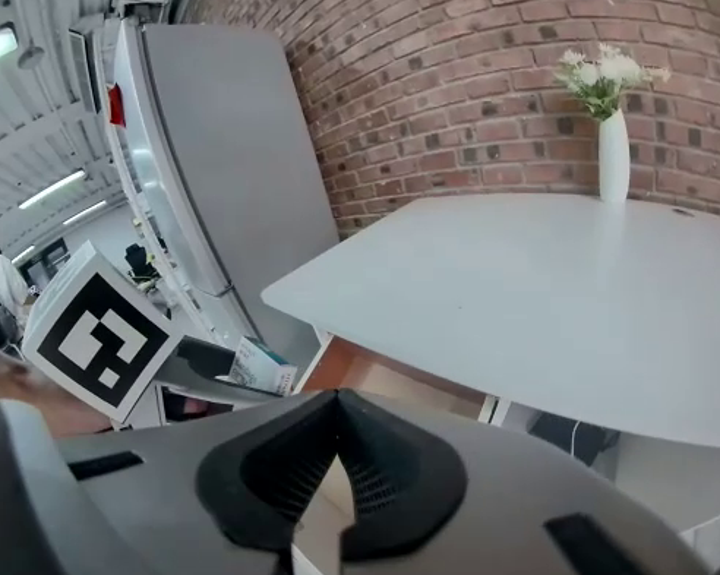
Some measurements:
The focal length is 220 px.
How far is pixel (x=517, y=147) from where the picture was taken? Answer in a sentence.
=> Pixel (x=517, y=147) lies at roughly 457 millimeters from the camera.
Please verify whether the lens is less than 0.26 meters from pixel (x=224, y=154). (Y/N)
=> N.
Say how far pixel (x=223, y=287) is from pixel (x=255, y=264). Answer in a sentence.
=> The estimated distance from pixel (x=255, y=264) to pixel (x=223, y=287) is 125 millimeters.
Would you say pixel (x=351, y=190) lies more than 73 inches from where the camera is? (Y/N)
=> N.
